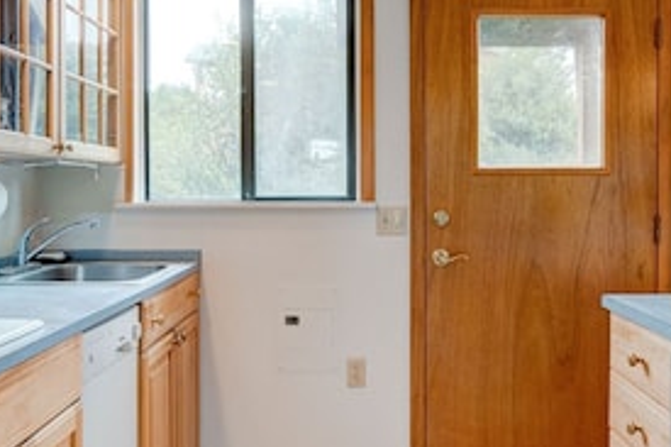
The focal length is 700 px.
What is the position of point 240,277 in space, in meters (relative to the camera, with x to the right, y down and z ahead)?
(-0.37, 0.21, 2.79)

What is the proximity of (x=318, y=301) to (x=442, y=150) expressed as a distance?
0.78 m

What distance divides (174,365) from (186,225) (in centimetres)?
59

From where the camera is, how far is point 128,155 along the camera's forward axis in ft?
9.19

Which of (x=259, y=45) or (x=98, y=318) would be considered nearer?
(x=98, y=318)

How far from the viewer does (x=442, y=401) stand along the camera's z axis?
276 centimetres

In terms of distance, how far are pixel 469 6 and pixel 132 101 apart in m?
1.39

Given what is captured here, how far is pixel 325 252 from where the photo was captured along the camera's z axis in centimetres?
277

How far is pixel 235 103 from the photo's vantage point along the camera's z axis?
9.38 ft

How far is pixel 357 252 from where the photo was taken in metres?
2.76

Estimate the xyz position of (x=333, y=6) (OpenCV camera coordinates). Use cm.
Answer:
(0, -89, 283)

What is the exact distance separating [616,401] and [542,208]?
1.09m

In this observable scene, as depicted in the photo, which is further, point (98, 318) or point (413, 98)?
point (413, 98)

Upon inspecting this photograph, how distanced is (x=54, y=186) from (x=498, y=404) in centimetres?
196

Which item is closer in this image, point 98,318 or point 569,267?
point 98,318

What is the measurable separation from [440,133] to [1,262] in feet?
5.51

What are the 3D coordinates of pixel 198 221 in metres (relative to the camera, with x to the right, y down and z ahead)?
(-0.53, -0.01, 2.79)

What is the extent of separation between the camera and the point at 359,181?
277 centimetres

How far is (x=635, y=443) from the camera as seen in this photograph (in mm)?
1613

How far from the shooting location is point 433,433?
2.77m

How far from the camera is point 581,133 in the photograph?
2.74 m
